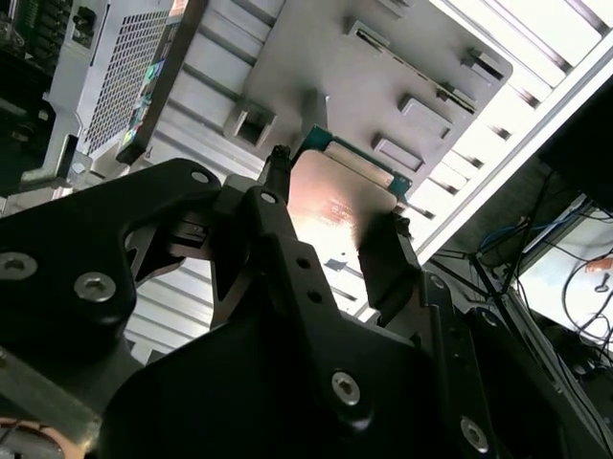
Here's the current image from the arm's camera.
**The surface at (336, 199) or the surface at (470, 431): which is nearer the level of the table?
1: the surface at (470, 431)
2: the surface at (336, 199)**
2

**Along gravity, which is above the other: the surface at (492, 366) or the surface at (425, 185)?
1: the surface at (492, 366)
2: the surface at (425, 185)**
1

